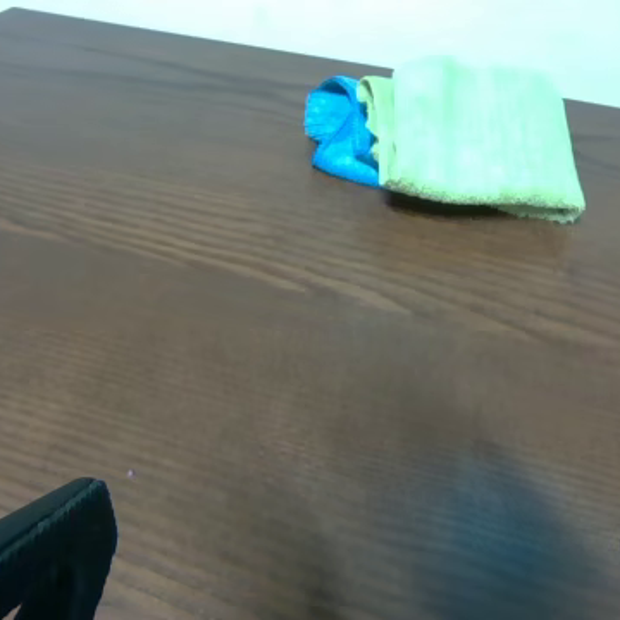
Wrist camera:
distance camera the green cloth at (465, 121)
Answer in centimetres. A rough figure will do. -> 39 cm.
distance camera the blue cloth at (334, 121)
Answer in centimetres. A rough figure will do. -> 43 cm.
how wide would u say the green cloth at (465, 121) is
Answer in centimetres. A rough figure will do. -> 14 cm.
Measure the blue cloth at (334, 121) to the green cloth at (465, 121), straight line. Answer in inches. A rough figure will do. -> 4 in.
